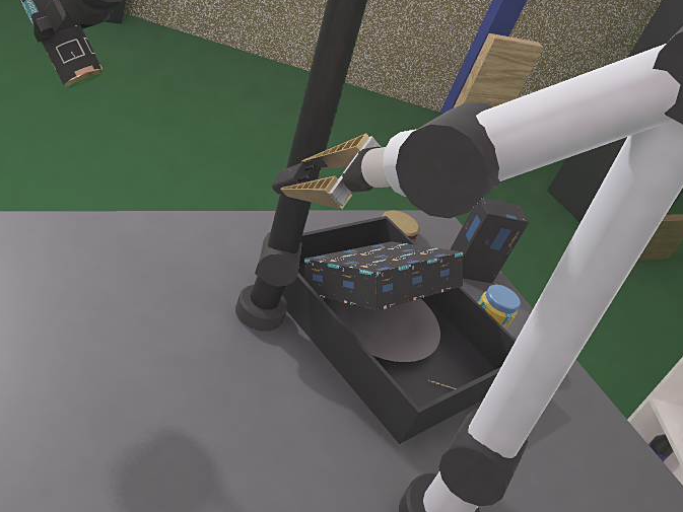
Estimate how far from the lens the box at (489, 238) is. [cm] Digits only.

142.2

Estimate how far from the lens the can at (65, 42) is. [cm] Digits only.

89.8

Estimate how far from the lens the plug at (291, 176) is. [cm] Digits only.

86.4

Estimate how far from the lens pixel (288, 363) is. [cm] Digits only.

112.6

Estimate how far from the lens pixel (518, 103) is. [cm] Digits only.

62.4

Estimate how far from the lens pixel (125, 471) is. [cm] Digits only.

88.9

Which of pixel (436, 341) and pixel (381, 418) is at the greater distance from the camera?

pixel (436, 341)

